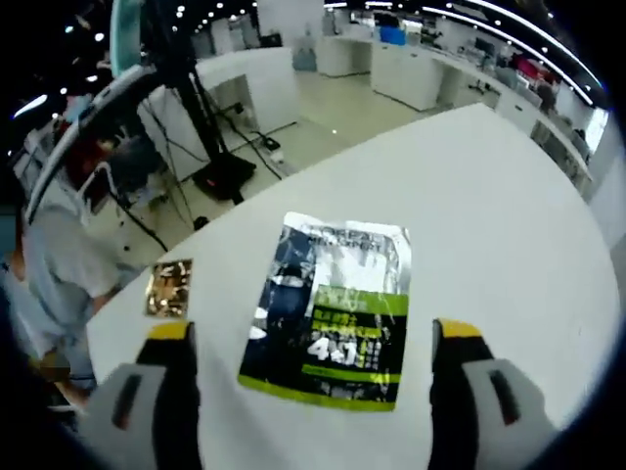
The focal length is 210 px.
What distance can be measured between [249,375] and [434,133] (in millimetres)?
419

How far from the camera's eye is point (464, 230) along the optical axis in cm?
17.9

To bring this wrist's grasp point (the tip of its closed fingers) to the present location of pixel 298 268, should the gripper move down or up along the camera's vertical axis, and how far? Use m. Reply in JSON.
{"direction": "up", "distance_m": 0.024}

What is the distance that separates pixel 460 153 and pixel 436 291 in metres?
0.246

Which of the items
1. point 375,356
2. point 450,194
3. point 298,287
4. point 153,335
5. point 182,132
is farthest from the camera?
point 182,132

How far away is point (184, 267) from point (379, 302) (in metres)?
0.189

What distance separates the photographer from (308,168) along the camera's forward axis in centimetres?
24.3

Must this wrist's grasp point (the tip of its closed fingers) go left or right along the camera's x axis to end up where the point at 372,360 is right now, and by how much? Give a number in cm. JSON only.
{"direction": "right", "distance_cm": 3.1}

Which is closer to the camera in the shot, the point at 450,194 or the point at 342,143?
the point at 450,194

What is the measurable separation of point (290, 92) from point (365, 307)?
1.801m

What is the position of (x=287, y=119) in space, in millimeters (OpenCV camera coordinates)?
(-247, -1011, 1633)

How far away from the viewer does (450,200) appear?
0.203 m

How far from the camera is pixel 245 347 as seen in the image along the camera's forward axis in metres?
0.138

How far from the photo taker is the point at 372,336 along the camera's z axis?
137mm

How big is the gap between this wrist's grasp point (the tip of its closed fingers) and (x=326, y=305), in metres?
0.027

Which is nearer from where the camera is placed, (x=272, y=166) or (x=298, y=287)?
(x=298, y=287)

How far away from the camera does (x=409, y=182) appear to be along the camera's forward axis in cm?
22.0

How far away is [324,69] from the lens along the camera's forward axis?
8.186 ft

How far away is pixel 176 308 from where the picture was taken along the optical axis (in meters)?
0.155

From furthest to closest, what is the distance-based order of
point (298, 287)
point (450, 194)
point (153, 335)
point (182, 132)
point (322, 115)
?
point (322, 115)
point (182, 132)
point (450, 194)
point (298, 287)
point (153, 335)

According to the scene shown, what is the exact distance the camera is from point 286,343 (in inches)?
5.48

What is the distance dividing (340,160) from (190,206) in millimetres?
1401

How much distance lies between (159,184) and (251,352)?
1842mm

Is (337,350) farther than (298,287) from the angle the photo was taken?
No

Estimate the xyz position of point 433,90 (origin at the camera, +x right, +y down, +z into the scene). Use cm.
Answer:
(137.6, -164.0, 163.8)

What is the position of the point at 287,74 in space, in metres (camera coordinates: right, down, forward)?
(-0.223, -1.276, 1.288)

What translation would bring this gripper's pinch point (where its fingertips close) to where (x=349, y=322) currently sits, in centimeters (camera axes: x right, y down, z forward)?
(1.6, 1.4, 1.7)
